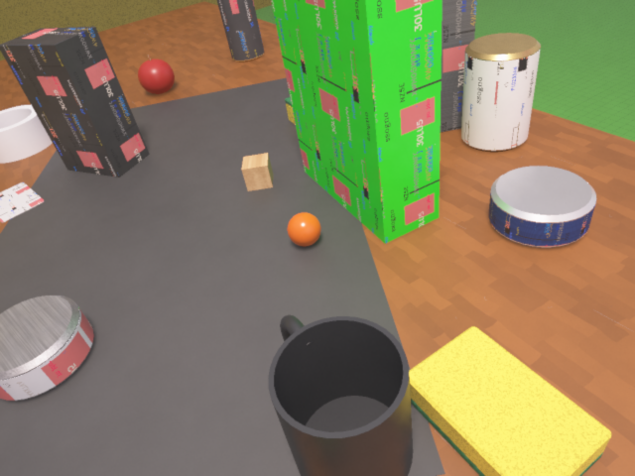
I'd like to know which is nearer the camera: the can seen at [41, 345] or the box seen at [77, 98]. the can
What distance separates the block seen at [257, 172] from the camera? approximately 53.4 cm
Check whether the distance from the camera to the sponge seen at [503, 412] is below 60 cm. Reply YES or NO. YES
